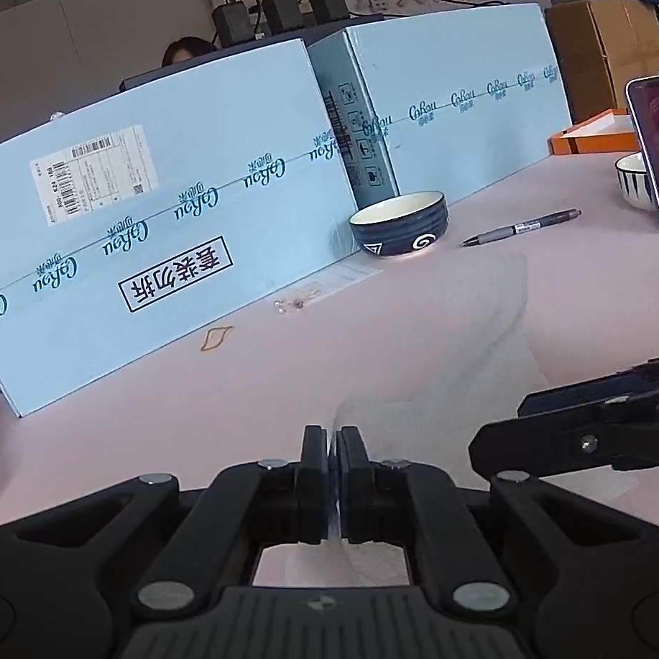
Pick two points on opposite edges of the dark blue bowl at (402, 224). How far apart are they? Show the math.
Physical size ≈ 10.8 cm
Edge pixels: (354, 236), (447, 213)
Apparent size = √((447 - 354)² + (236 - 213)²) = 96 px
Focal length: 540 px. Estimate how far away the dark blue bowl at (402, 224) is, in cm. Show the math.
Distance = focal length × physical size / apparent size = 540 × 10.8 / 96 = 60.8 cm
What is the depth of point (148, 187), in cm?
55.4
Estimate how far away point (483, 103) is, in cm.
76.6
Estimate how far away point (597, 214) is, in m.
0.54
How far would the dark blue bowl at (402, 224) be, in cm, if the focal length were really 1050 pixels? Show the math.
Distance = focal length × physical size / apparent size = 1050 × 10.8 / 96 = 118.1 cm
